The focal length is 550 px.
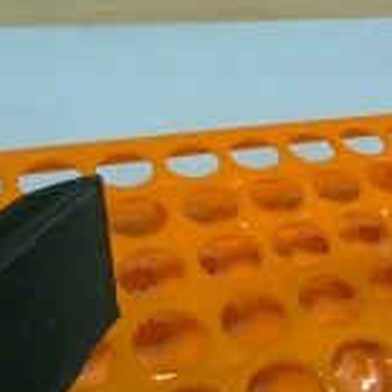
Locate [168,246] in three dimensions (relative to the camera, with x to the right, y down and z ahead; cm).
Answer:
(-0.7, 1.5, 16.7)

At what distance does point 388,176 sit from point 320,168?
28 mm

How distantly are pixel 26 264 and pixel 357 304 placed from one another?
0.107 meters

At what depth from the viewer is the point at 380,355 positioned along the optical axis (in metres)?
0.143

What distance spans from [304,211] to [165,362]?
6.6 cm

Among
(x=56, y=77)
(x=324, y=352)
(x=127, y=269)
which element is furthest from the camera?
(x=56, y=77)

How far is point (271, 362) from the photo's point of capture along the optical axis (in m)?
0.139

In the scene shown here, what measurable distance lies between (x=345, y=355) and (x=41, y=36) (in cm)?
28.2

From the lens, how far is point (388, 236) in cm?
17.2

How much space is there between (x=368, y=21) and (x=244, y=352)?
0.338 m

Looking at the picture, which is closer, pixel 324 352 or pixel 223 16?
pixel 324 352

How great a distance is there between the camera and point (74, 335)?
82 millimetres

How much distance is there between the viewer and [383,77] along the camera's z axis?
1.124ft

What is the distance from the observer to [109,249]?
90 mm

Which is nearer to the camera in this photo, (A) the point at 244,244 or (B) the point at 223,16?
(A) the point at 244,244

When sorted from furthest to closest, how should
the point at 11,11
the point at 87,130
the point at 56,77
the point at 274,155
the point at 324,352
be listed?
the point at 11,11 > the point at 56,77 > the point at 87,130 > the point at 274,155 > the point at 324,352

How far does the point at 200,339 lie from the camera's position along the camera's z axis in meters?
0.146

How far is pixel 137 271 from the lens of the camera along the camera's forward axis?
165 mm

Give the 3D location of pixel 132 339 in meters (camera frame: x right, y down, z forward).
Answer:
(-0.015, 0.036, 0.145)

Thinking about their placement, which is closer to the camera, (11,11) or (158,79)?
(158,79)

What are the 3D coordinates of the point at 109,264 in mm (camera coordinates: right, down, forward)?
(-13, 10, 90)

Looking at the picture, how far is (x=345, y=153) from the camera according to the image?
0.667 feet

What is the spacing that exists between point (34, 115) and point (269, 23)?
179mm
